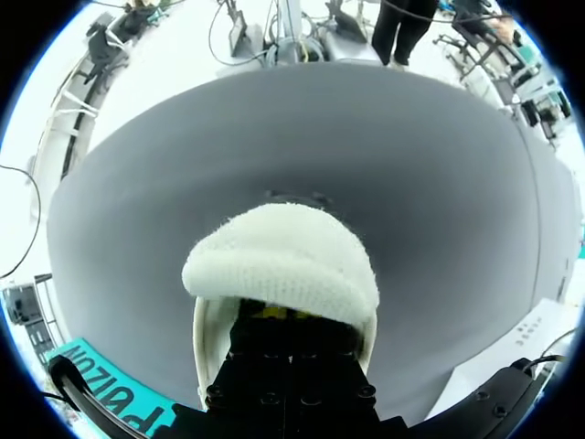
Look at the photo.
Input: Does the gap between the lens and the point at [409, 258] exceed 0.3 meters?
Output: No.
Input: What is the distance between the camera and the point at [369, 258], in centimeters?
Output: 13.9 centimeters.
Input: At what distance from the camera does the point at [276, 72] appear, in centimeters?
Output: 14.9 centimeters.
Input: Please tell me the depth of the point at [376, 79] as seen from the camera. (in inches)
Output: 5.6 inches.
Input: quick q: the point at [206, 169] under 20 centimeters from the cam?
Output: Yes.
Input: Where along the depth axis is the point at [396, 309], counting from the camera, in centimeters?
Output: 13.6 centimeters.
